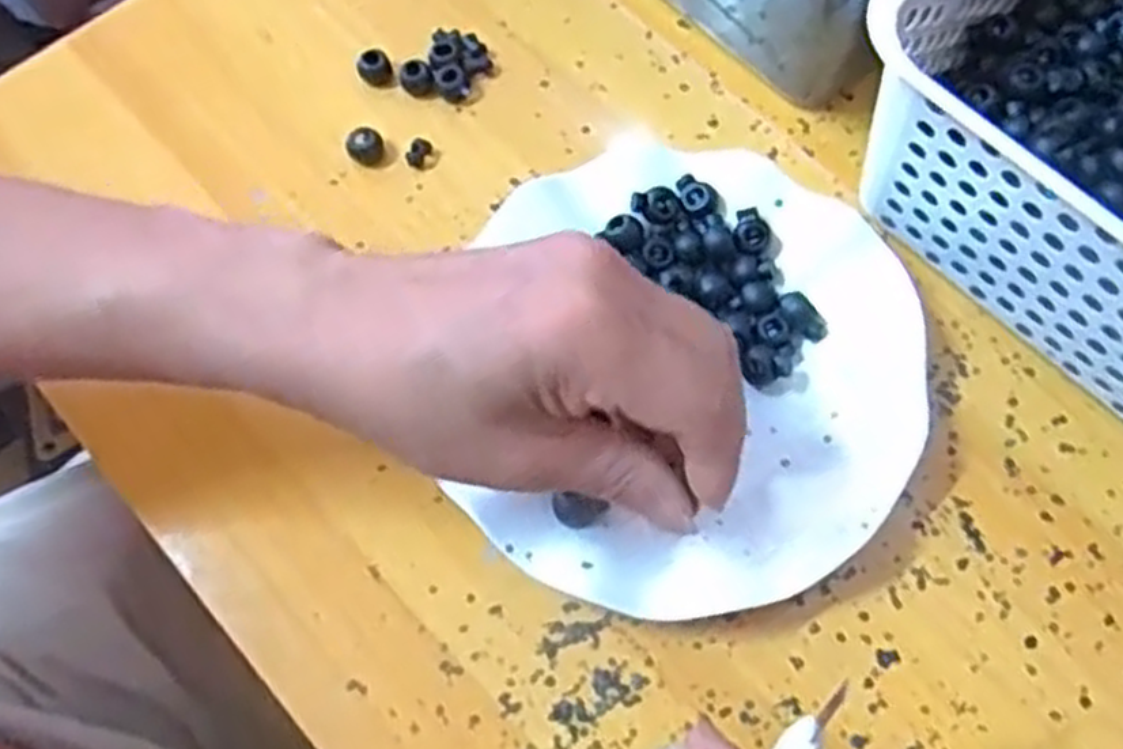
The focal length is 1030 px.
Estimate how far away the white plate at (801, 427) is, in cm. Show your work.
Edge pixels: (442, 482), (910, 482)
Actual size ≈ 18.1 cm
Size in pixels = 910 − 442 = 468 px
Depth = focal length × actual size ÷ size in pixels = 1030 × 18.1 ÷ 468 = 39.8 cm
